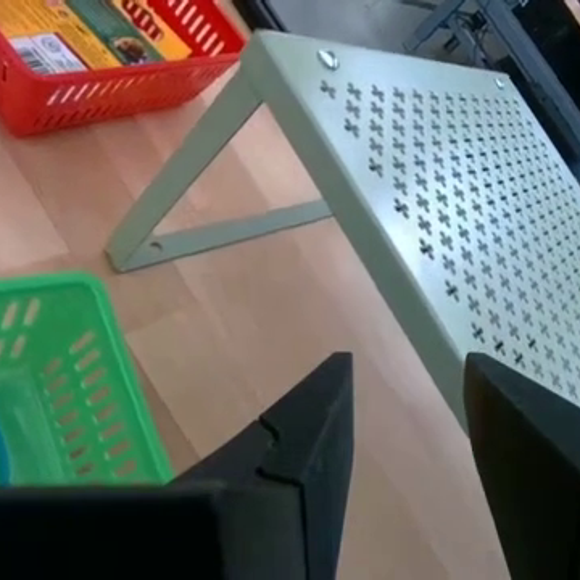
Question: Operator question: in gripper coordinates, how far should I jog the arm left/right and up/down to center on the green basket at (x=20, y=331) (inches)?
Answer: You'd move 5.5 inches to the left and 1.1 inches down.

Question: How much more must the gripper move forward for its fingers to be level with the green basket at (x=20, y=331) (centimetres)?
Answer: Looks like 8.1 centimetres.

